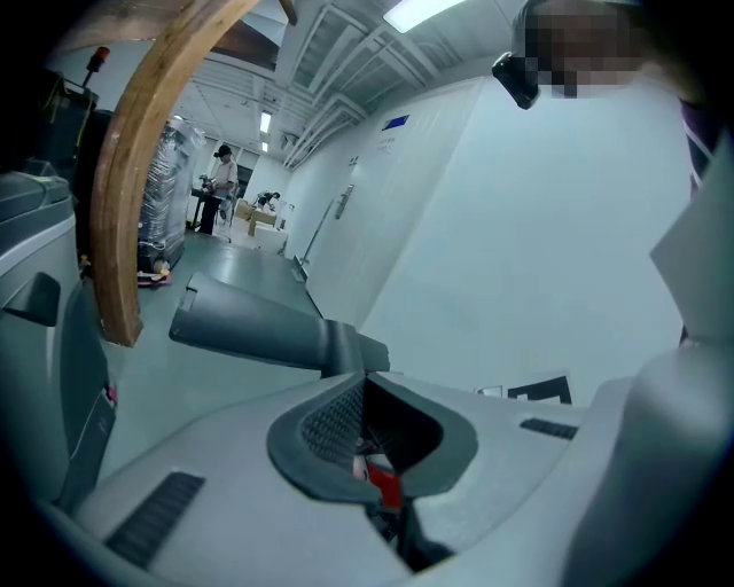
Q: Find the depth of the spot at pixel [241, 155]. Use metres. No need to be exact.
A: 4.94
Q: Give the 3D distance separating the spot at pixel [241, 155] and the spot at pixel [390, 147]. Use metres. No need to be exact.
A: 7.61
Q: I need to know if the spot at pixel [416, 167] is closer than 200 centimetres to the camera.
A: yes
